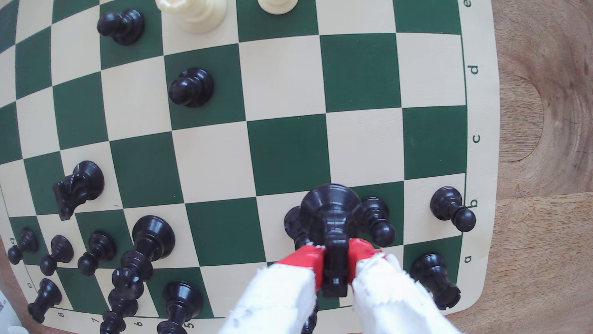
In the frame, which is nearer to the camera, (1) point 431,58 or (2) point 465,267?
(1) point 431,58

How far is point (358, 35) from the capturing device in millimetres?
169

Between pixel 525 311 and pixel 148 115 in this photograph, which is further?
pixel 525 311

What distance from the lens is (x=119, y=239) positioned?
0.183 meters

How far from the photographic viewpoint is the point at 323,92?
0.572ft

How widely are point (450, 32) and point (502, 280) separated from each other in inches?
6.55

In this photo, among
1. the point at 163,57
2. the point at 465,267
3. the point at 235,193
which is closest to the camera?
the point at 163,57

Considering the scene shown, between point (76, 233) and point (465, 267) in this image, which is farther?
point (465, 267)

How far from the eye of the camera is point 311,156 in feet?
0.596

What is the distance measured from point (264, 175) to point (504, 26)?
0.157 m

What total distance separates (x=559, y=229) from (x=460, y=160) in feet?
0.376

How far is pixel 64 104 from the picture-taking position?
0.523 feet

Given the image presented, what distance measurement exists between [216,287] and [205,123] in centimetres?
9.0

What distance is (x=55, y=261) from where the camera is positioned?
16.4cm

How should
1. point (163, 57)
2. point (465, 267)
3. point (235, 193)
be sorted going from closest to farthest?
point (163, 57) → point (235, 193) → point (465, 267)

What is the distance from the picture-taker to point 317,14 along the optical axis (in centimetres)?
16.4

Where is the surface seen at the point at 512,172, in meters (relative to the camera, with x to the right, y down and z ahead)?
(0.120, -0.001, 0.199)

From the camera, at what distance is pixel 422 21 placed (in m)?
0.169

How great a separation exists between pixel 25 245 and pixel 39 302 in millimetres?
38

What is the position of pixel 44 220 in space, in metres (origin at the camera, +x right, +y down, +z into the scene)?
(-0.165, 0.028, 0.175)

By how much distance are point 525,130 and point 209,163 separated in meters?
0.178

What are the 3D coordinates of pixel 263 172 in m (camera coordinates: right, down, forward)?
(-0.023, -0.001, 0.182)

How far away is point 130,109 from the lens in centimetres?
16.5
